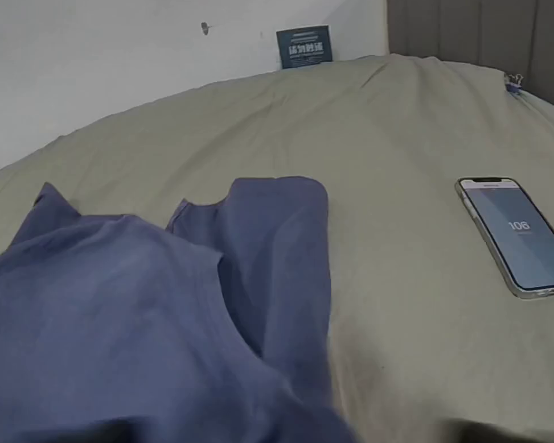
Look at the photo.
> Does pixel (209, 293) or pixel (34, 226) sit farther from the camera?
pixel (34, 226)
> Pixel (58, 224) closer than 20 inches to the lens?
yes
> Straight-line distance, pixel (546, 207) to pixel (413, 238)?
6.0 inches
> Report the depth value at pixel (463, 307).
7.2 inches
